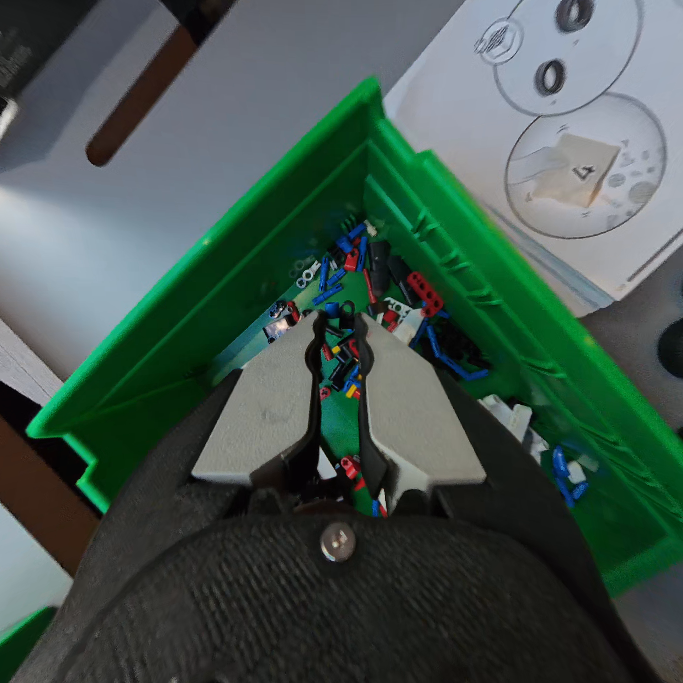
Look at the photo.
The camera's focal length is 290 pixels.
| camera depth of the surface at (652,618) | 22 cm |
| the green bin near (192,332) distance from lens | 16 cm |
| measured depth of the surface at (353,246) | 20 cm |
